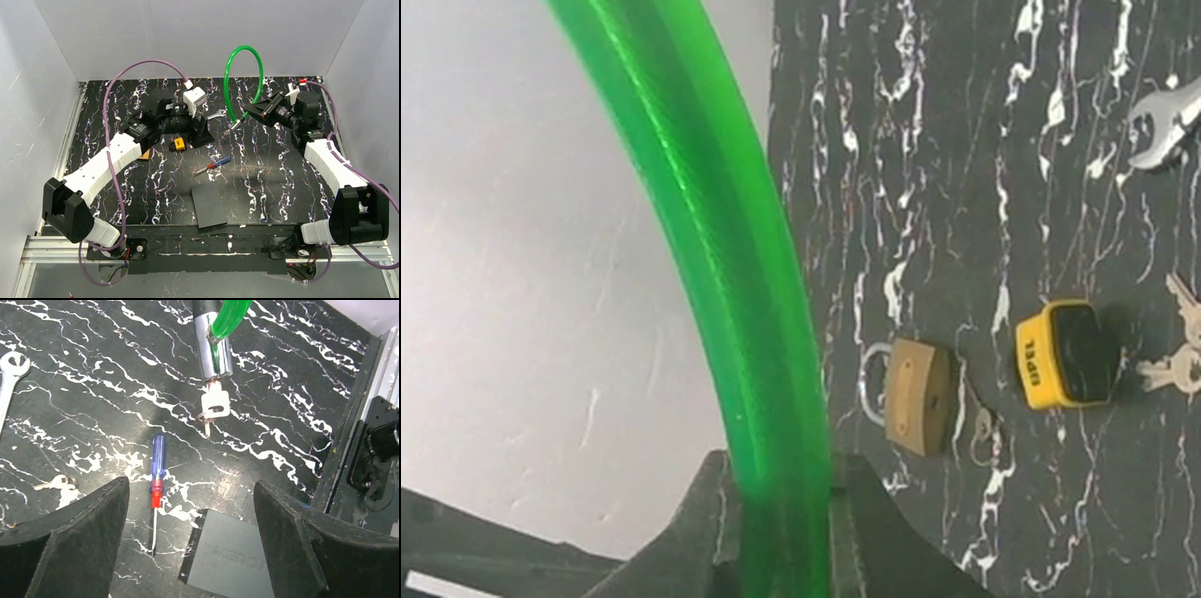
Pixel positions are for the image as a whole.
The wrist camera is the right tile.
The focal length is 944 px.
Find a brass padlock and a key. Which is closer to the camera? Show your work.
Brass padlock: at (922, 397), depth ~ 56.0 cm
Key: at (1199, 323), depth ~ 38.6 cm
Depths: 38.6 < 56.0
Closer to the camera: key
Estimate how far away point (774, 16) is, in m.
0.86
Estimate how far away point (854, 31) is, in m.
0.70
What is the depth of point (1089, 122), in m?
0.46
